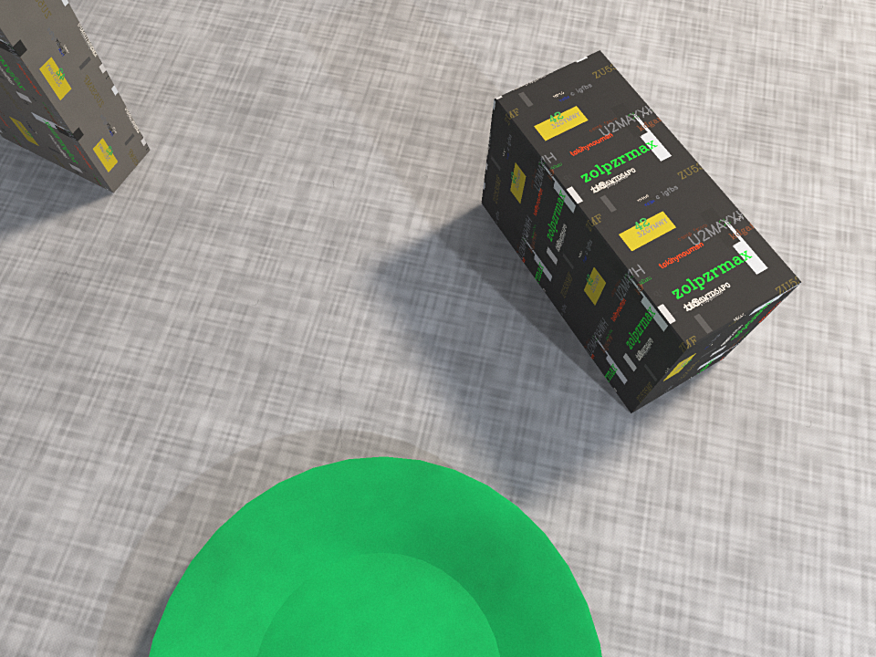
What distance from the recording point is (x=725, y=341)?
359 mm

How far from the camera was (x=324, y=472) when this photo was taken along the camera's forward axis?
36.3cm

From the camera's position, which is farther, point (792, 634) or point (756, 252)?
point (792, 634)

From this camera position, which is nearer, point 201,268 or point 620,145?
point 620,145

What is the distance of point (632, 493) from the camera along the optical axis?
38.3 centimetres

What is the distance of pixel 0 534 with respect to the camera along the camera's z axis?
37.0 cm

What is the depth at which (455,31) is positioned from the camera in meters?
0.51

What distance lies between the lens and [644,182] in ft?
1.14

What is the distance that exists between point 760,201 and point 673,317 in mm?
185

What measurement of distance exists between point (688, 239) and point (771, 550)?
167mm

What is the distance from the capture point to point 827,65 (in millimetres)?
502

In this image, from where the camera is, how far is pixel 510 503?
1.174 feet

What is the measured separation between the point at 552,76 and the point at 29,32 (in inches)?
9.94

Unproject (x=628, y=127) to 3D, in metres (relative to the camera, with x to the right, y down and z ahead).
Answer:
(0.093, -0.099, 0.360)

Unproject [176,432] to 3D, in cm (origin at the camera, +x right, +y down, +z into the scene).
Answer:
(-14.0, 5.6, 39.3)
